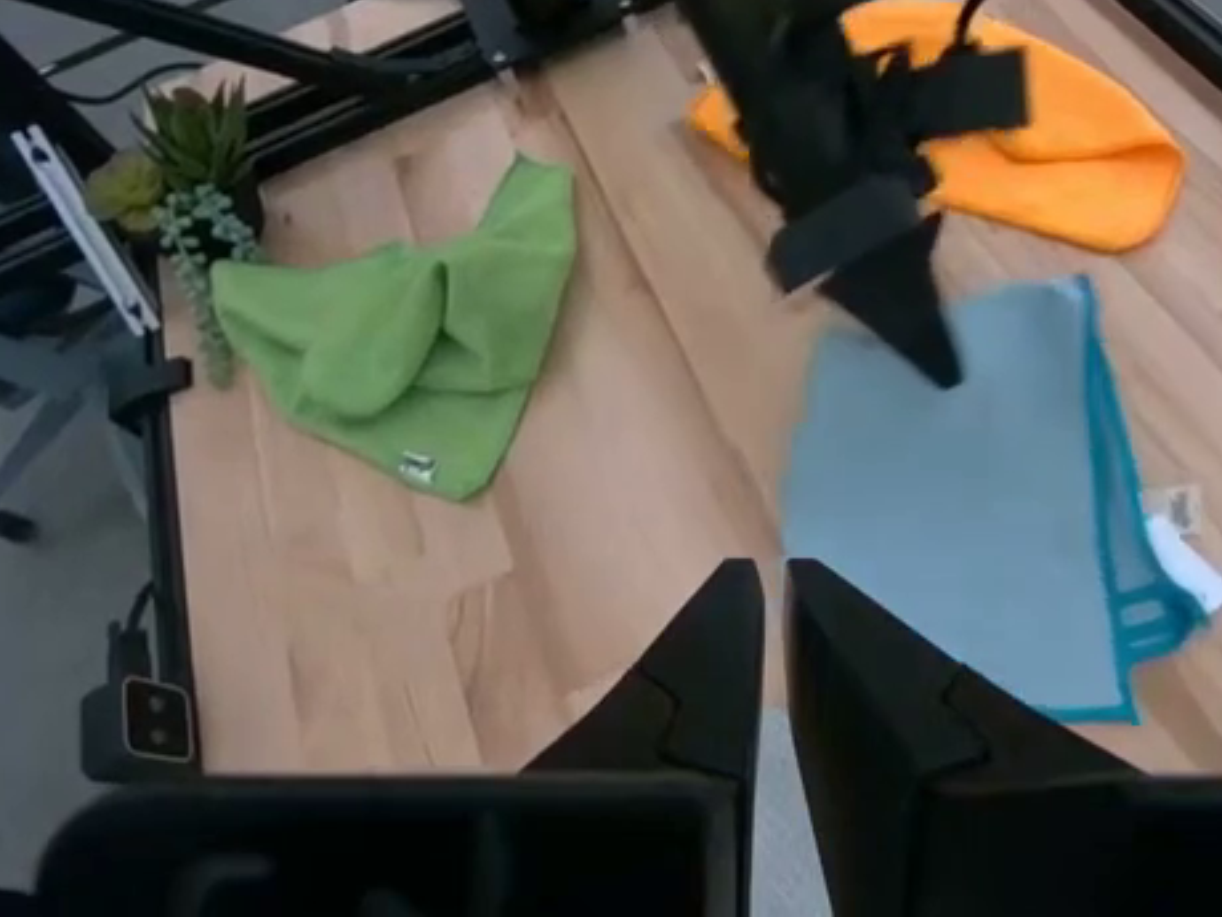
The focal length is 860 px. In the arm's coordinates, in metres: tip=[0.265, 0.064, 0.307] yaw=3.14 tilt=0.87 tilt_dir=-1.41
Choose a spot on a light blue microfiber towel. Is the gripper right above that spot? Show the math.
Light blue microfiber towel: pixel (962, 506)
Where the gripper would land: (857, 820)
Offset right in the picture ≈ 0.068 m
Offset up in the picture ≈ 0.151 m
Picture right, in the arm's axes = (cos(yaw), sin(yaw)) = (cos(3.14), sin(3.14)) = (-1.000, 0.002)
Picture up, in the arm's axes = (-sin(yaw), cos(yaw)) = (-0.002, -1.000)
Move = offset right × picture right + offset up × picture up = 0.068 × (-1.000, 0.002) + 0.151 × (-0.002, -1.000) = (-0.068, -0.151) m
Goal = tip + move = (0.265, 0.064) + (-0.068, -0.151) = (0.197, -0.087) m
Length of the move = √((-0.068)² + (-0.151)²) = 0.166 m
Lined up (within 0.02 m)? 0.166 ≥ 0.02, so no
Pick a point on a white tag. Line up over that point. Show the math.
White tag: pixel (1188, 567)
Where the gripper would land: (857, 820)
Offset right in the picture ≈ 0.169 m
Offset up in the picture ≈ 0.110 m
Picture right, in the arm's axes = (cos(yaw), sin(yaw)) = (cos(3.14), sin(3.14)) = (-1.000, 0.002)
Picture up, in the arm's axes = (-sin(yaw), cos(yaw)) = (-0.002, -1.000)
Move = offset right × picture right + offset up × picture up = 0.169 × (-1.000, 0.002) + 0.110 × (-0.002, -1.000) = (-0.169, -0.110) m
Goal = tip + move = (0.265, 0.064) + (-0.169, -0.110) = (0.096, -0.046) m
Length of the move = √((-0.169)² + (-0.110)²) = 0.202 m
Lined up to begin with (within 0.02 m)? 0.202 ≥ 0.02, so no
